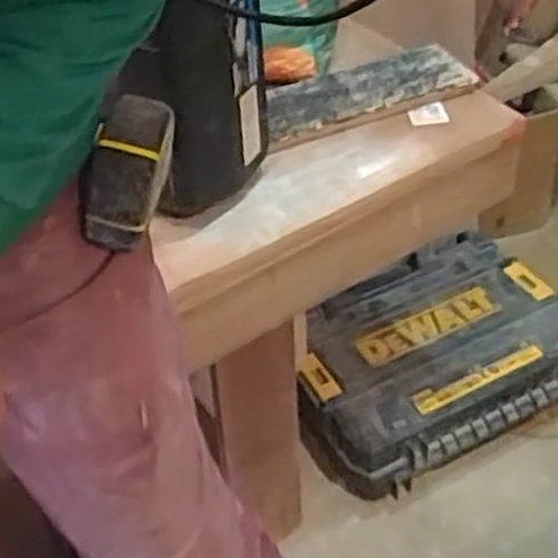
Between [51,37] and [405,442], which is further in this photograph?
[405,442]

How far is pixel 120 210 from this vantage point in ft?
1.58

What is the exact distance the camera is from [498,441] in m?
1.28

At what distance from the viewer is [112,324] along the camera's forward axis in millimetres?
522

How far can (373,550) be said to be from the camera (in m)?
1.20

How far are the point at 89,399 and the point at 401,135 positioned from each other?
492 millimetres

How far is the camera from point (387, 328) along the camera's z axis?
1.31 m

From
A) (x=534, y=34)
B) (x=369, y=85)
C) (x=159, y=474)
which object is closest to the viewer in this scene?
(x=159, y=474)

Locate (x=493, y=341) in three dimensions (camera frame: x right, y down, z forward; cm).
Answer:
(30.6, 8.7, 127.4)

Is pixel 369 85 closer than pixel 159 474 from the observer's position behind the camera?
No

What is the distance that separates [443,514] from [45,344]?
85.6 centimetres

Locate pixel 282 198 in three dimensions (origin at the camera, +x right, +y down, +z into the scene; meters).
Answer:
(0.003, -0.076, 0.824)

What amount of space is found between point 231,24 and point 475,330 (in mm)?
709

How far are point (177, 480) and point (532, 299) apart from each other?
873mm

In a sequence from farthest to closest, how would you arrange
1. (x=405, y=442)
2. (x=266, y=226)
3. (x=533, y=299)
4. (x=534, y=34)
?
(x=534, y=34) > (x=533, y=299) > (x=405, y=442) > (x=266, y=226)

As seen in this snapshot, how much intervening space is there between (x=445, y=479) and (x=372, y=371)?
188mm

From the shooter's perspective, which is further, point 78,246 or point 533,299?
point 533,299

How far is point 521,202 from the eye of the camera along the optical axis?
5.225 feet

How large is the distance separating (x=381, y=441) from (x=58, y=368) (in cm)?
73.2

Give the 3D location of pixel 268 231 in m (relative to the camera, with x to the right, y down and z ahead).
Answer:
(-0.010, -0.045, 0.830)

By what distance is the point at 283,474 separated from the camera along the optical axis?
1.11 m

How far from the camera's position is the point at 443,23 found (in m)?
1.26

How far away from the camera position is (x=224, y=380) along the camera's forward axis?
3.144ft
